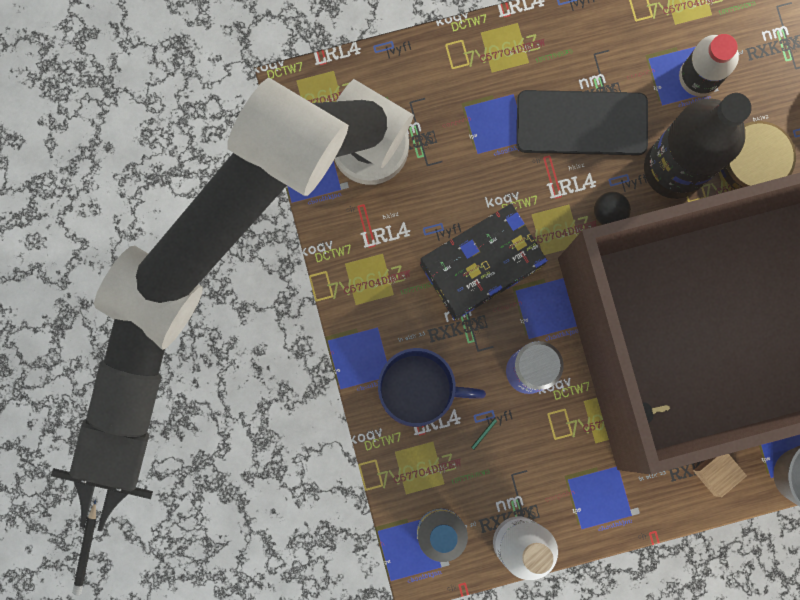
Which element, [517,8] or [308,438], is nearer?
[517,8]

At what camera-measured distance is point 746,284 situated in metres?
1.645

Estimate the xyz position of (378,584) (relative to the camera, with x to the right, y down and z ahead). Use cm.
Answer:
(-3.5, 46.3, 224.7)

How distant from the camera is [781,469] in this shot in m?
1.569

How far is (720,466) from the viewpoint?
5.209 ft

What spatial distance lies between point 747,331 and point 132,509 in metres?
1.095

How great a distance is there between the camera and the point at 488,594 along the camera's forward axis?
2.246 meters

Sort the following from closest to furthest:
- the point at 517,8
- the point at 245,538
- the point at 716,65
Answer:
1. the point at 716,65
2. the point at 517,8
3. the point at 245,538

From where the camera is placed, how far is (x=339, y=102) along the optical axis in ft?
4.450

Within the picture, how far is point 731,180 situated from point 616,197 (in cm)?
14.2

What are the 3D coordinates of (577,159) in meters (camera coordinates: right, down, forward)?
(0.214, -0.169, 1.663)

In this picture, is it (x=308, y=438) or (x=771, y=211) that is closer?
(x=771, y=211)

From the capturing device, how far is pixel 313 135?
112.8cm

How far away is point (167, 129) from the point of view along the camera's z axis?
91.46 inches

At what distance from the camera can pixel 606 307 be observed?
4.671 feet

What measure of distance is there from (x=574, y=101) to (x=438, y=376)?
36.9 centimetres

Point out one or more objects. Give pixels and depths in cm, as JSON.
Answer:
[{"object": "pencil", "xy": [85, 551], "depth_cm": 135.0}, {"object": "ball", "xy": [611, 208], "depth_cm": 161.4}]

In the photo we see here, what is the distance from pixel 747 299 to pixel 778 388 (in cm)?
11.1
